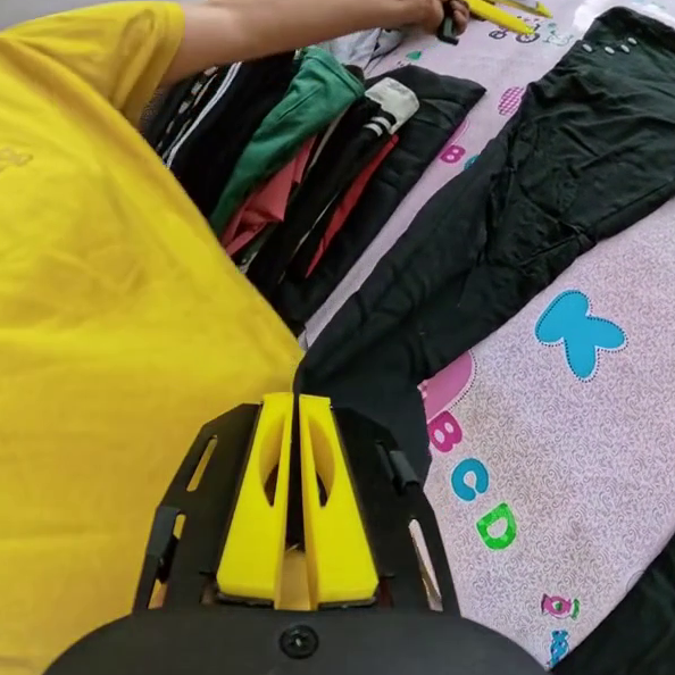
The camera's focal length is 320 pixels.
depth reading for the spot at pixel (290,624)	3.9 centimetres
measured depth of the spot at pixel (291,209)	63.3 centimetres
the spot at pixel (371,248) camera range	69.1 centimetres
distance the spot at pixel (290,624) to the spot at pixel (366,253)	69.9 centimetres
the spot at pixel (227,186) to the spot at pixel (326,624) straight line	64.5 centimetres
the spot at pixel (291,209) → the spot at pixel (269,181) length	7.8 centimetres
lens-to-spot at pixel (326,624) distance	3.9 centimetres
